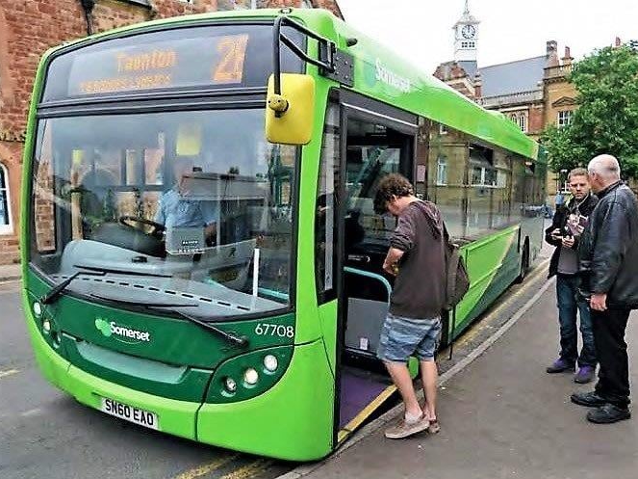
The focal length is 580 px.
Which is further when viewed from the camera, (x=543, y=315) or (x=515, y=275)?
(x=515, y=275)

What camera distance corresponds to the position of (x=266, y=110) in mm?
2908

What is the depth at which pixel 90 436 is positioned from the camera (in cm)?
401

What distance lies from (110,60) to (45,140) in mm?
771

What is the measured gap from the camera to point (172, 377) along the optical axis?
342 cm

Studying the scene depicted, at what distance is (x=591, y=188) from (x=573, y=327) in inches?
62.2

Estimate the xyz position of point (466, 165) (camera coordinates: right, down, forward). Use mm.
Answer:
(1634, -822, 6444)

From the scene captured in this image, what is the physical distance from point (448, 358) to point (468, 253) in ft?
3.76

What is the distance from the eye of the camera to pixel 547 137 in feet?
138

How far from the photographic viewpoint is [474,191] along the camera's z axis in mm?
6893

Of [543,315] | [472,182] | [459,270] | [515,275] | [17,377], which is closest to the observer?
[459,270]

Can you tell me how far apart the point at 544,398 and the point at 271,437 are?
278cm

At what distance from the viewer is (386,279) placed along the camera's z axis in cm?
478

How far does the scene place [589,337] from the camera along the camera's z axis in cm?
528

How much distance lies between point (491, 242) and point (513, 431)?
3822mm

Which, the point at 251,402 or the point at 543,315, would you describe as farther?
the point at 543,315

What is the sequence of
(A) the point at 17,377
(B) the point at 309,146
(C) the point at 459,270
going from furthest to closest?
(A) the point at 17,377 > (C) the point at 459,270 > (B) the point at 309,146

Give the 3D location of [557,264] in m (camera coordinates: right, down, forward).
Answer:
(2.26, 0.24, 5.50)

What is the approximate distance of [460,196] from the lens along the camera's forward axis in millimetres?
6299

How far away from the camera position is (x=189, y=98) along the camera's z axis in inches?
132

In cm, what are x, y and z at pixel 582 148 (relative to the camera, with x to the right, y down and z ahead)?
(1776, -609, 3911)

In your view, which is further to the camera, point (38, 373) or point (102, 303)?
point (38, 373)

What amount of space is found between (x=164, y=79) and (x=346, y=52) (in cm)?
111
